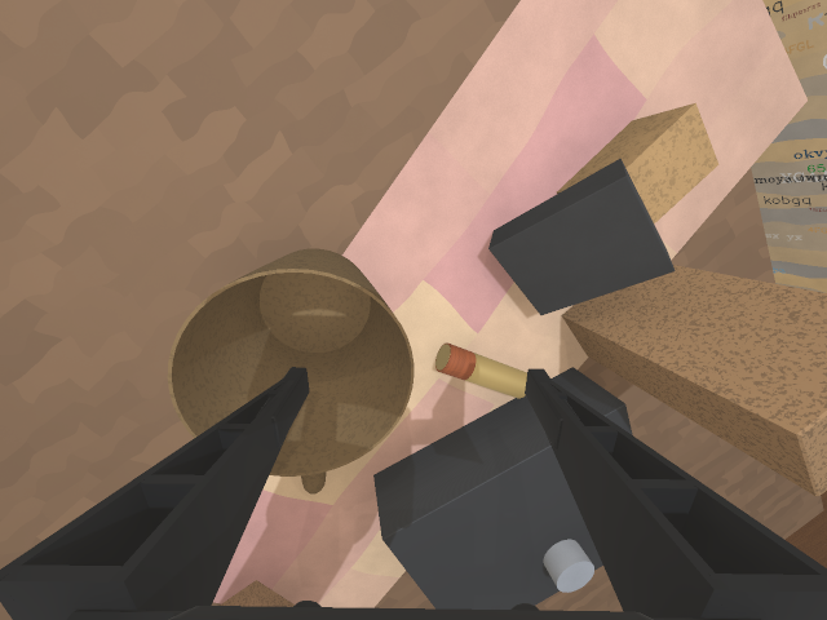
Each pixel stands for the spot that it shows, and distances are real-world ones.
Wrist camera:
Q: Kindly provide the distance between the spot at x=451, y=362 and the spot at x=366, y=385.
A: 7.1 centimetres
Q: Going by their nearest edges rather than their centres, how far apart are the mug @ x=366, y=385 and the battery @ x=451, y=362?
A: 5.5 centimetres
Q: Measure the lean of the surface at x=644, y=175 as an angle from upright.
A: 90°
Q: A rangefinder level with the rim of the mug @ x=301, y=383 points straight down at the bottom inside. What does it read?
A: 9.6 centimetres
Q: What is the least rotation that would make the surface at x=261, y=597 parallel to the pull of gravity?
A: 0°
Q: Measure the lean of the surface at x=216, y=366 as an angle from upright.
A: 4°
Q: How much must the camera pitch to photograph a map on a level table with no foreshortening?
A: 22°
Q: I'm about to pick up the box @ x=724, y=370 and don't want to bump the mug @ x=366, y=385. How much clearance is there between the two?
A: 13.8 centimetres
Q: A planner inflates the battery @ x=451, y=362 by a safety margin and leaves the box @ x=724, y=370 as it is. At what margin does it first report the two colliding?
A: 4.8 centimetres
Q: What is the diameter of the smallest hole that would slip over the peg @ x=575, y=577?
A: 3.1 centimetres
